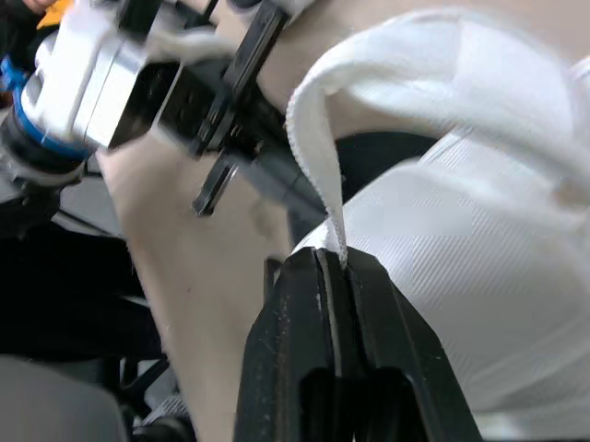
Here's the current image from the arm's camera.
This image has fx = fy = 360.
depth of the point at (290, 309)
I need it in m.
0.063 m
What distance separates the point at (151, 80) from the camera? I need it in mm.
145 mm
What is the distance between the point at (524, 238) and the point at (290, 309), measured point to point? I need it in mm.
75 mm
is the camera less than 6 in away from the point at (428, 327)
yes
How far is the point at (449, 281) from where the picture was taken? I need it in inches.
4.1 in
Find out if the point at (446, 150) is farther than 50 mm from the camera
yes
